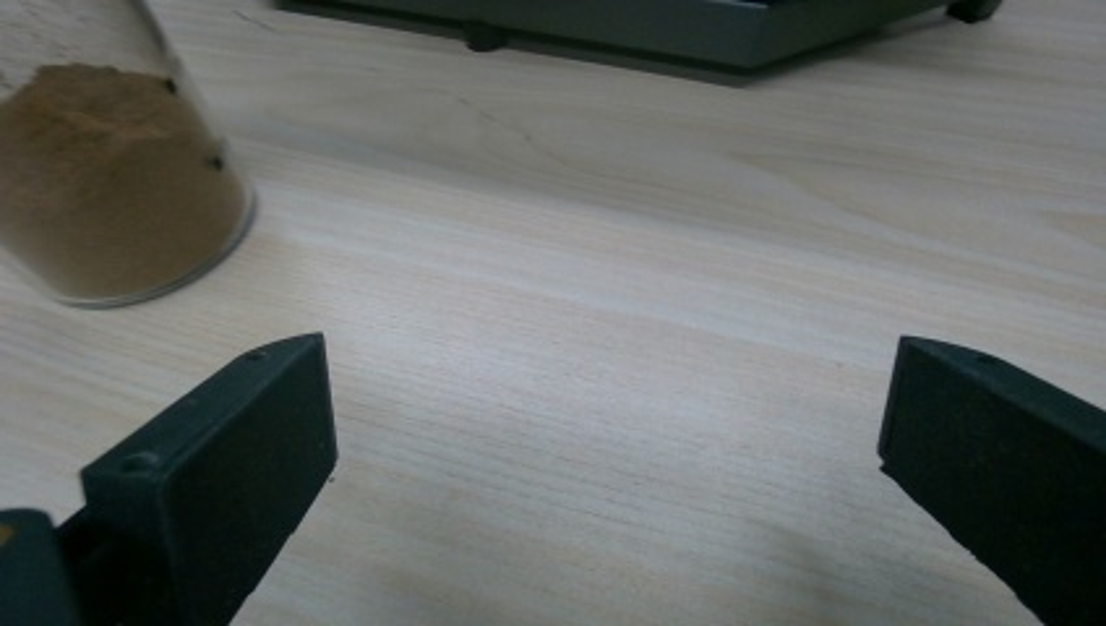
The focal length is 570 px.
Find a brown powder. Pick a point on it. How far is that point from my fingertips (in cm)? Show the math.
Where the fingertips would meet: at (597, 345), depth ≈ 11.2 cm
Brown powder: at (123, 202), depth ≈ 17.7 cm
Ahead = object depth - fingertip depth = 17.7 - 11.2 = 6.5 cm
Right of the fingertips ≈ -14.4 cm
Down from the fingertips ≈ -4.1 cm
Straight-line distance = √(ahead² + right² + down²) = √(6.5² + (-14.4)² + (-4.1)²) = 16.3 cm
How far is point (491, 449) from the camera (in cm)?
16.1
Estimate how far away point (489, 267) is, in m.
0.206
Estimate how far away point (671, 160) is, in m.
0.242
